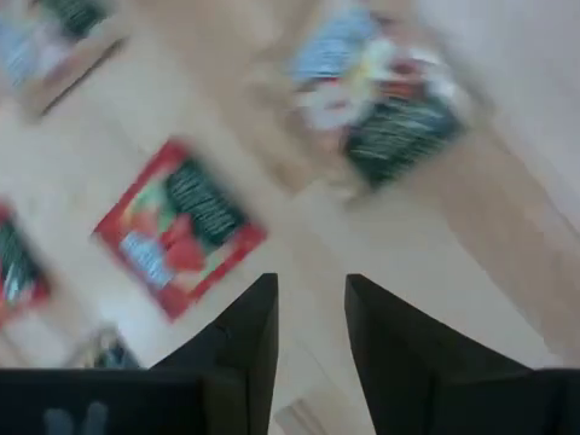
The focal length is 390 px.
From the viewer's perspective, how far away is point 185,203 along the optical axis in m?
0.19

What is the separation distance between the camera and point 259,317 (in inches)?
3.03

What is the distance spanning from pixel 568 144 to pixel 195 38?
0.16m

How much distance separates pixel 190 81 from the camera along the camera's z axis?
7.02 inches

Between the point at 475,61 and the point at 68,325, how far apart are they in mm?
252

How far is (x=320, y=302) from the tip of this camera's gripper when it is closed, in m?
0.08

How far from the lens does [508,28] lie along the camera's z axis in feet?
0.47

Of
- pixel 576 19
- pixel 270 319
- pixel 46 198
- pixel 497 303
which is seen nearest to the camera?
pixel 270 319

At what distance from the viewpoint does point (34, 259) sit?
0.23 m

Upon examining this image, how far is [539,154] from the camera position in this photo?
0.15 m

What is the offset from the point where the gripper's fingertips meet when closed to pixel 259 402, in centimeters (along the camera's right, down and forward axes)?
(-1.2, 1.4, -4.0)

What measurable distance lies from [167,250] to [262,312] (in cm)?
13.0

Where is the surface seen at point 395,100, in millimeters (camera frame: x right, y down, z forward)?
(41, -45, 154)

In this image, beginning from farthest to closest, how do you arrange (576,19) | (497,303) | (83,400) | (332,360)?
(332,360) > (497,303) > (576,19) > (83,400)

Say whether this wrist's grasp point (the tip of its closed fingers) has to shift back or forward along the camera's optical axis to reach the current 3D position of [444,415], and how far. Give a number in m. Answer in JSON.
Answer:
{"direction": "back", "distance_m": 0.052}

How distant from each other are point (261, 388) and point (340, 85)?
0.12 m

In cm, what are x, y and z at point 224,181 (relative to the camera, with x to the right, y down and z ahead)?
(-3.1, -1.7, 18.5)

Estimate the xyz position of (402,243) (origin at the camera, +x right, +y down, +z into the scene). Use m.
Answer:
(0.048, 0.011, 0.169)

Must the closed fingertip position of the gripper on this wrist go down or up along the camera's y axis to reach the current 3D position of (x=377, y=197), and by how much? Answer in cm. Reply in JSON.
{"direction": "up", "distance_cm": 2.8}

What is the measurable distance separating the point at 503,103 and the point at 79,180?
20.2 centimetres

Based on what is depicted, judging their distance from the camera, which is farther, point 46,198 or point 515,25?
point 46,198

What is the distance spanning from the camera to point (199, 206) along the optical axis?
7.36 inches

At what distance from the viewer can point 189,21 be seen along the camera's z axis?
0.17 meters

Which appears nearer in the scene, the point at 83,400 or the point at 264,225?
the point at 83,400

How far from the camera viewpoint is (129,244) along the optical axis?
202 millimetres

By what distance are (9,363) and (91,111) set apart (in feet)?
0.61

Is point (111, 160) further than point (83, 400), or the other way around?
point (111, 160)
